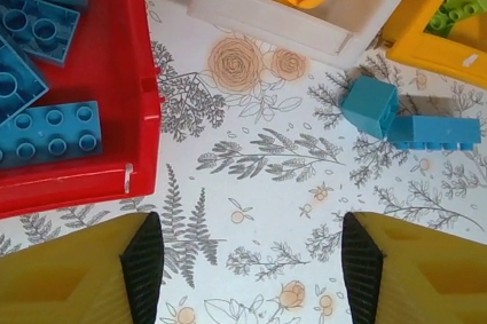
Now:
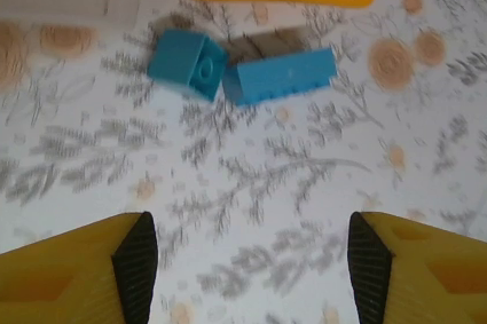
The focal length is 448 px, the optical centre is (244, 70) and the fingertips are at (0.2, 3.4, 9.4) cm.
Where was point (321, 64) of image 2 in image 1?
[470, 131]
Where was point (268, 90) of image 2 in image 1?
[429, 141]
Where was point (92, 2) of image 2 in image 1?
[330, 44]
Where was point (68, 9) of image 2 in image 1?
[313, 45]
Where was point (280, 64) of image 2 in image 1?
[443, 122]
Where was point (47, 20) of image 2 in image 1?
[297, 49]
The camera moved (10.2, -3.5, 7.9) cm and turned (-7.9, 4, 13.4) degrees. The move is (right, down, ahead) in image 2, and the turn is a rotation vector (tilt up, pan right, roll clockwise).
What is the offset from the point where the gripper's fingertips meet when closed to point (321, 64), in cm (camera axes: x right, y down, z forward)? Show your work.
Match in image 1: (470, 131)
Lens distortion: small
With the camera's turn undone = (470, 131) rotated by (7.9, -4, -13.4) degrees = (433, 20)
Disparity in x = 433 - 321 = 112 px
Pixels from centre = 433 - 244 = 189 px
Depth = (focal length · move right - pixels from centre · move ahead) / disparity = (448 · 10.2 - 189 · 7.9) / 112 = (4569.6 - 1493.1) / 112 = 3076.5 / 112 = 27.5 cm
Right of the camera = (x - centre x) · depth / focal length = (321 - 244) · 27.5 / 448 = 4.7 cm
Down from the camera = (y - centre y) · depth / focal length = (64 - 70) · 27.5 / 448 = -0.4 cm
Offset = (right, down, depth) - fingertips = (4.7, -0.4, 27.5) - (0.2, 3.4, 9.4) = (4.5, -3.8, 18.1) cm
Is that point where the fingertips would close? no
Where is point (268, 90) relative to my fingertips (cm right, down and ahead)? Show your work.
Match in image 1: (429, 141)
Lens distortion: small
With the camera's turn undone = (429, 141) rotated by (7.9, -4, -13.4) degrees = (397, 39)
Disparity in x = 397 - 268 = 129 px
Pixels from centre = 397 - 244 = 153 px
Depth = (focal length · move right - pixels from centre · move ahead) / disparity = (448 · 10.2 - 153 · 7.9) / 129 = (4569.6 - 1208.7) / 129 = 3360.9 / 129 = 26.1 cm
Right of the camera = (x - centre x) · depth / focal length = (268 - 244) · 26.1 / 448 = 1.4 cm
Down from the camera = (y - centre y) · depth / focal length = (90 - 70) · 26.1 / 448 = 1.2 cm
Offset = (right, down, depth) - fingertips = (1.4, 1.2, 26.1) - (0.2, 3.4, 9.4) = (1.2, -2.2, 16.7) cm
Is that point where the fingertips would close? no
